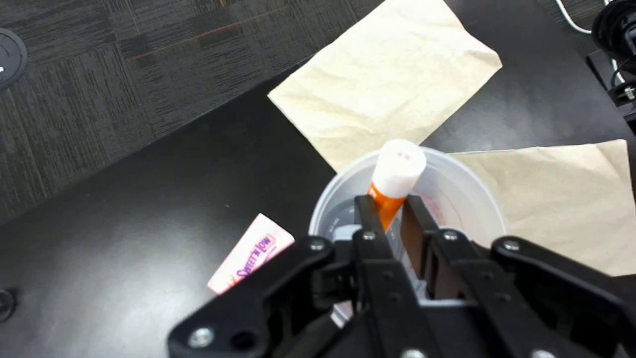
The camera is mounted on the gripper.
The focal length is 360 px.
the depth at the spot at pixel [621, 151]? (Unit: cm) From where the picture was taken, the spot at pixel [621, 151] is about 29.8 centimetres away.
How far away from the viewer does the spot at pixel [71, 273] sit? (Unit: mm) The depth of the spot at pixel [71, 273] is 248 millimetres.
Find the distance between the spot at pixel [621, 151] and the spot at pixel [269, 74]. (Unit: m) The distance from the spot at pixel [621, 151] to the spot at pixel [269, 74] is 1.111 metres.
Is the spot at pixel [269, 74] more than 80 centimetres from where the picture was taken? Yes
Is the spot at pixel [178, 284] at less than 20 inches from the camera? Yes
